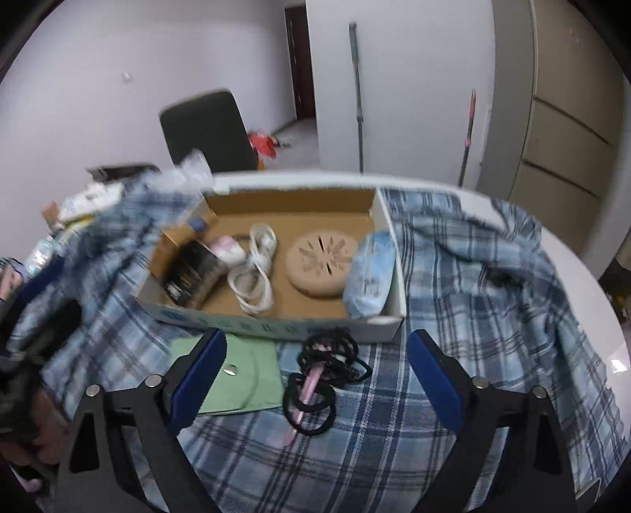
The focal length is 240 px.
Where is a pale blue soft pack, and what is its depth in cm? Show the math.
Position in the image: (370, 276)
Opposite edges: (349, 267), (392, 280)
Size in pixels = √((392 − 349)² + (280 − 267)²) = 45 px
Physical size ≈ 3.6 cm
Depth = focal length × physical size ÷ size in pixels = 240 × 3.6 ÷ 45 = 19.2 cm
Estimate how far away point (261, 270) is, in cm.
22.6
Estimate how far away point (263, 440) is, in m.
0.14
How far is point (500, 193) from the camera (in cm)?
78.8
